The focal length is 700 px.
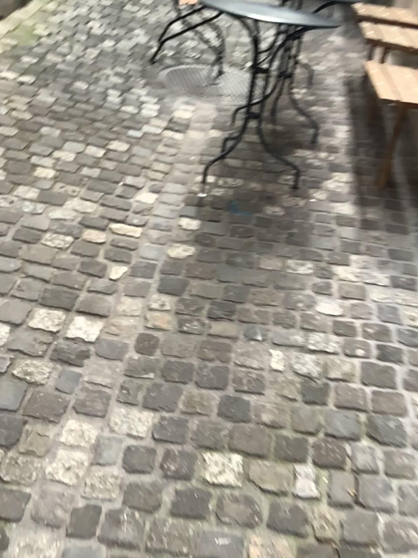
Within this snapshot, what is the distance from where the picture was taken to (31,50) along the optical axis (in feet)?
13.1

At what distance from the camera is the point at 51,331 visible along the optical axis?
2122mm

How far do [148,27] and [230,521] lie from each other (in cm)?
395

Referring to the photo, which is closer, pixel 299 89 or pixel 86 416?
pixel 86 416

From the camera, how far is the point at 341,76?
4.48 meters

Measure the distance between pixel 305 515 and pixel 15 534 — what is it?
25.8 inches

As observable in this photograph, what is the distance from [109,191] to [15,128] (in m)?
0.65

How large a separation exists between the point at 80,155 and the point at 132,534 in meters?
1.88

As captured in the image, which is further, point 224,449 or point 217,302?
point 217,302

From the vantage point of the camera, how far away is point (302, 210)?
2.92 meters

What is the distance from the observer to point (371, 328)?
7.51 feet

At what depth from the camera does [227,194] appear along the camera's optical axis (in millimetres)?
2987

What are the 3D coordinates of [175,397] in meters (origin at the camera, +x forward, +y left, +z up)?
(1.98, 0.09, -0.32)

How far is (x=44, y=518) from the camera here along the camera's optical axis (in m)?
1.62

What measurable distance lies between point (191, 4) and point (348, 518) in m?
3.52

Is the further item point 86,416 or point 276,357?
point 276,357

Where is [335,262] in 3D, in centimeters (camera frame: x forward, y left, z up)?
(260, -47, 6)

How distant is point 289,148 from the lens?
346cm

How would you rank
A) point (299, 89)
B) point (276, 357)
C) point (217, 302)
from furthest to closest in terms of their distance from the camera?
point (299, 89) → point (217, 302) → point (276, 357)

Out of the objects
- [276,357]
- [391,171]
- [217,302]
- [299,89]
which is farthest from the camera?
[299,89]

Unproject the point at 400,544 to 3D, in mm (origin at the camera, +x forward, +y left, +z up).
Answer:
(1639, -437, -600)

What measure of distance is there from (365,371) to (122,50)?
297 centimetres

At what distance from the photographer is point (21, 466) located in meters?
1.72
